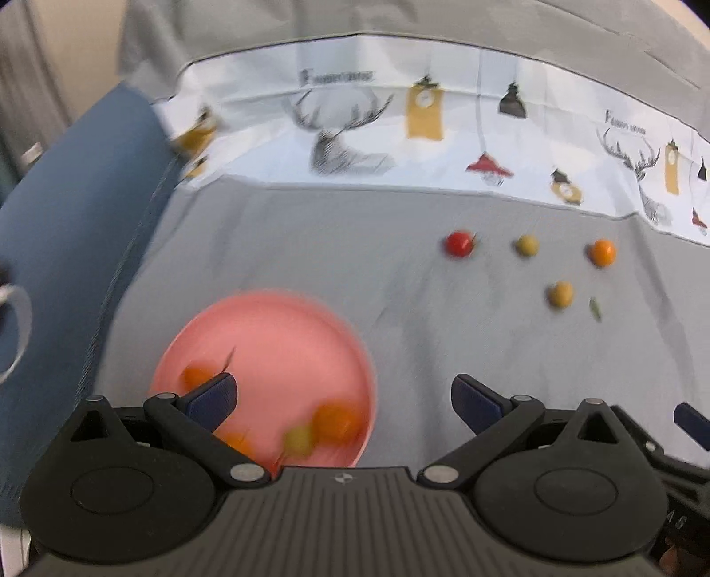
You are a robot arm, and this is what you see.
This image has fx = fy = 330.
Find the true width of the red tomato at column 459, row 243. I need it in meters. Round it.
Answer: ~0.04 meters.
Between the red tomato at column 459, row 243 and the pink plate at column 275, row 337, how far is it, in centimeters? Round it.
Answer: ~23 centimeters.
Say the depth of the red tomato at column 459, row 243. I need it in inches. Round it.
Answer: ~14 inches.
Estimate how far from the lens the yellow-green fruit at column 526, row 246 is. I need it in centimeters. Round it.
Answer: ~36 centimeters.
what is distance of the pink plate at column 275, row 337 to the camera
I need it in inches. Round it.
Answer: ~12 inches.
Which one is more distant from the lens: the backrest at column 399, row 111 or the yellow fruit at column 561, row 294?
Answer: The backrest.
